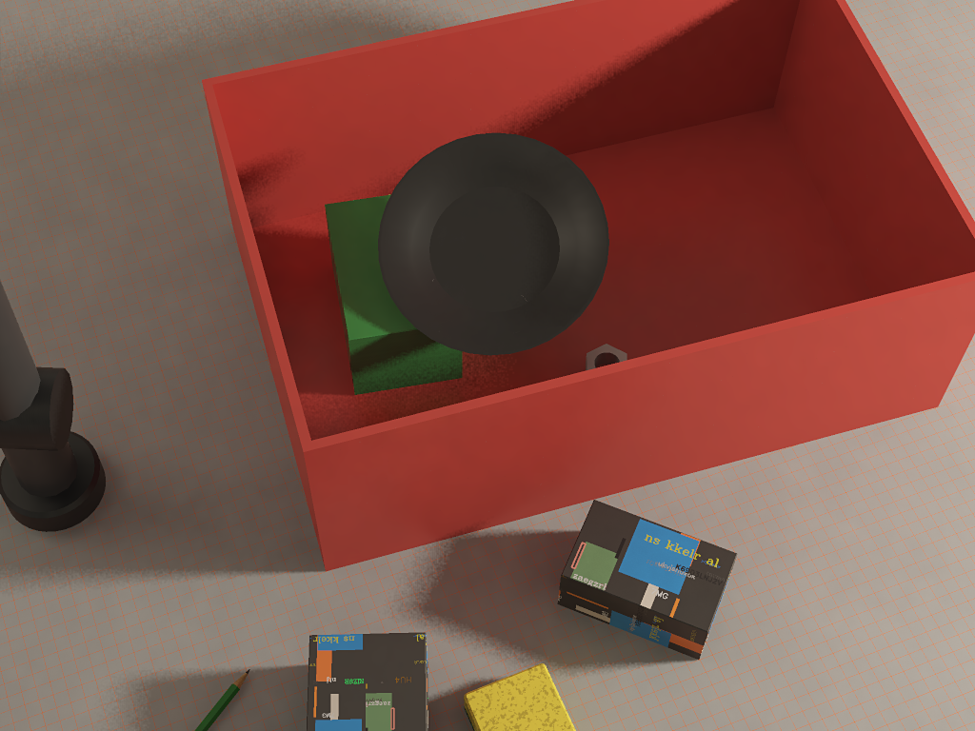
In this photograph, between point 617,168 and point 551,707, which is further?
point 617,168

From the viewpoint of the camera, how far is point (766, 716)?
4.352ft

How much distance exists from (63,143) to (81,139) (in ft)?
0.063

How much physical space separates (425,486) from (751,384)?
29.2cm

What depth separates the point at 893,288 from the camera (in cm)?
150.3

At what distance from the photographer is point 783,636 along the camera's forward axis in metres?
1.365

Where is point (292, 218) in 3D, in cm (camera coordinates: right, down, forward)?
(-19.9, -15.1, 159.9)

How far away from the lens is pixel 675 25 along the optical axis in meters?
1.526

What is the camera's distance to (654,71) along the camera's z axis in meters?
1.576

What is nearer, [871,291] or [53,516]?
[53,516]

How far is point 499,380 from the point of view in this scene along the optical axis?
149.8 cm

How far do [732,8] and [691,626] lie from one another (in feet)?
2.021

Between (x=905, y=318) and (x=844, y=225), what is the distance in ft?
0.920

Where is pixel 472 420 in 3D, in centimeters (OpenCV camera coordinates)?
(-1.2, 4.4, 124.5)

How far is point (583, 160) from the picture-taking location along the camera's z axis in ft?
5.393

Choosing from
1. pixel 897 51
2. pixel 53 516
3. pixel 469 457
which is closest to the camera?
pixel 469 457

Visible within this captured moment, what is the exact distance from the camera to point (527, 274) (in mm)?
1425
